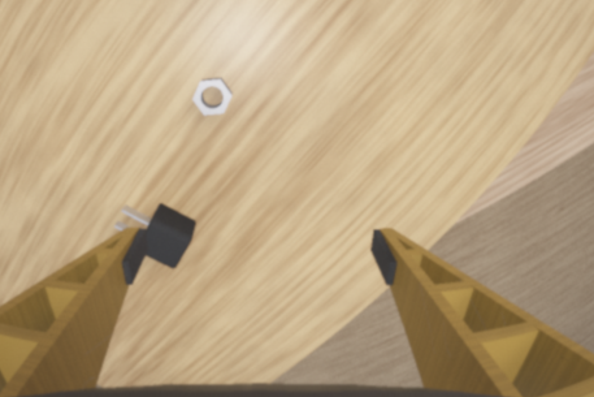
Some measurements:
Q1. What planar move lines the claw up with the nut, no forward motion?
A1. Left: 2.8cm and up: 1.6cm.

Q2. How far ahead of your fingertips is the plug, counting only the way the gripper faces?
A2. 9.9cm.

Q3. From the wrist camera view, is the plug on the gripper's left side?
A3. Yes.

Q4. Left or right: where is the spot at pixel (128,195) relative to the jaws?
A4. Left.

Q5. What distance separates the nut from the camera?
A5. 22.5cm.

